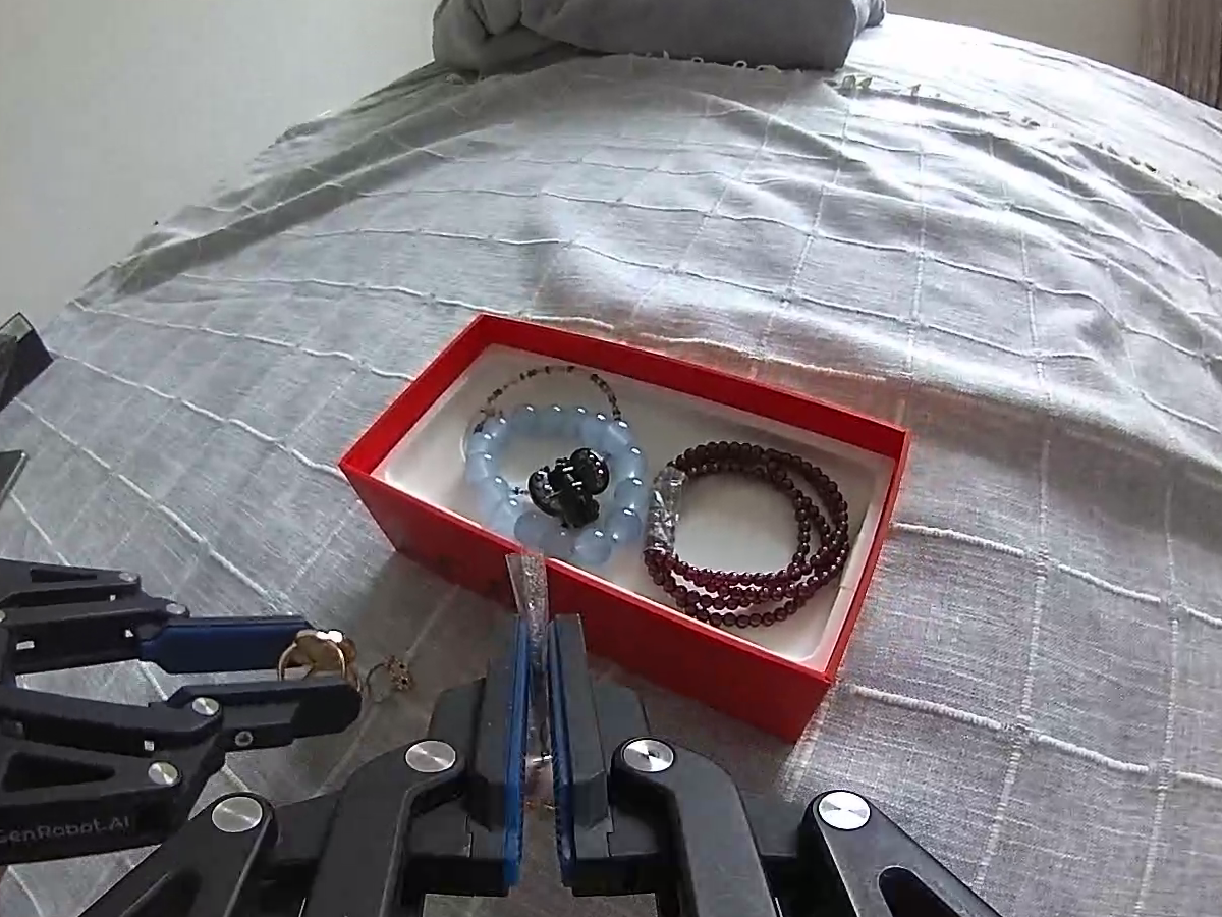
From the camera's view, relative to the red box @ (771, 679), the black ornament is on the left.
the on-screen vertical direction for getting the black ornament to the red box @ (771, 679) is down
